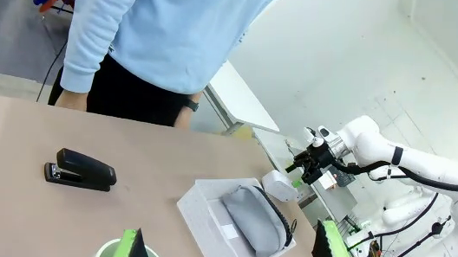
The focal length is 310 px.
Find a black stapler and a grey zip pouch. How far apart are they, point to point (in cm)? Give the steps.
Black stapler: at (74, 169), depth: about 44.4 cm
Grey zip pouch: at (253, 212), depth: about 74.5 cm
Offset across the image: about 34.1 cm
Depth offset = 74.5 - 44.4 = 30.1 cm
Total distance = sqrt(offset across the image^2 + depth offset^2) = sqrt(34.1^2 + 30.1^2) = 45.5 cm
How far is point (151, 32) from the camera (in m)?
0.656
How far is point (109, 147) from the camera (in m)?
0.603
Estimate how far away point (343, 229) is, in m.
1.970
